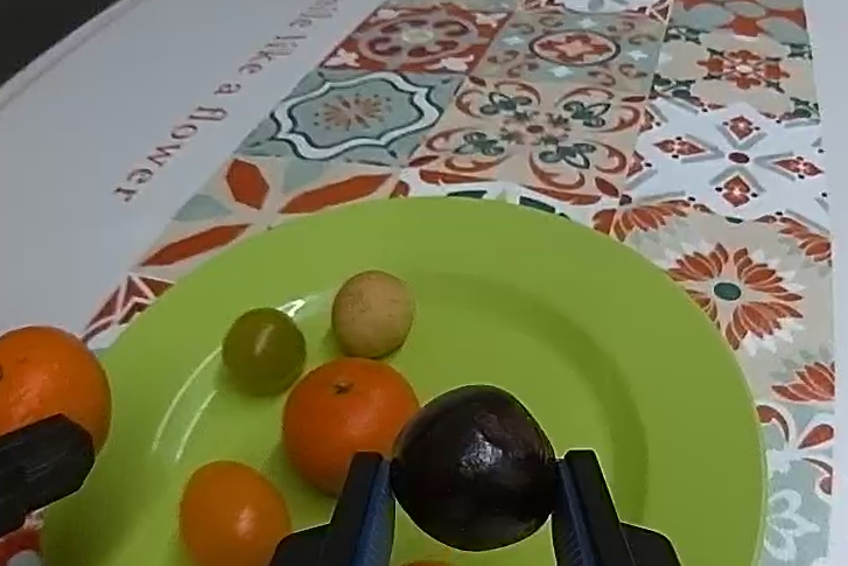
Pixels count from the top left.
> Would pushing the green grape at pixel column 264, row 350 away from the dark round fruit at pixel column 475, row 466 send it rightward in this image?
no
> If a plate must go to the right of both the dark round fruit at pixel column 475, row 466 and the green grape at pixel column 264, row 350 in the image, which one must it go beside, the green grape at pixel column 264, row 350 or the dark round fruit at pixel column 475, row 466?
the dark round fruit
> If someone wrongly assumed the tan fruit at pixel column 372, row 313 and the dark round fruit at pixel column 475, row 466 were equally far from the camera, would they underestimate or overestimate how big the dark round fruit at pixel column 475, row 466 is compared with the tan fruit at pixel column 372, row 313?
overestimate
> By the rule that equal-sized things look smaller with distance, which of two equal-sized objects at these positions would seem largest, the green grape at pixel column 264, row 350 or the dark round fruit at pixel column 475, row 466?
the dark round fruit
